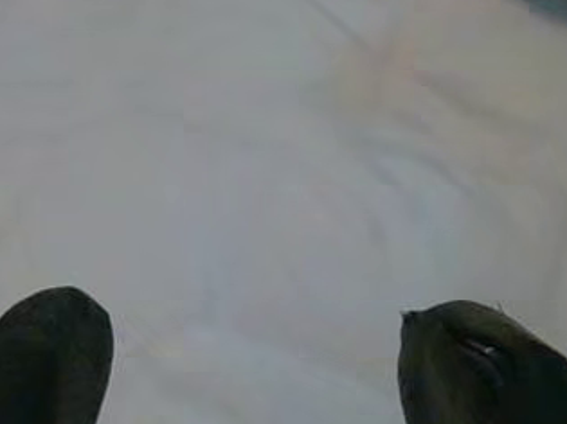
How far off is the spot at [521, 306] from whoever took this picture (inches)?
roughly 11.2 inches
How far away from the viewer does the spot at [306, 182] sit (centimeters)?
roughly 31.3 centimeters
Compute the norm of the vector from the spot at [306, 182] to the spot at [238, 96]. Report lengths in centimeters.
roughly 6.0 centimeters
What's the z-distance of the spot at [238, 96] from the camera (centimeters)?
roughly 34.5 centimeters
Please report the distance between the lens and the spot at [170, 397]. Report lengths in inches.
roughly 10.5 inches
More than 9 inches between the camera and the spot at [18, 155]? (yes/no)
yes
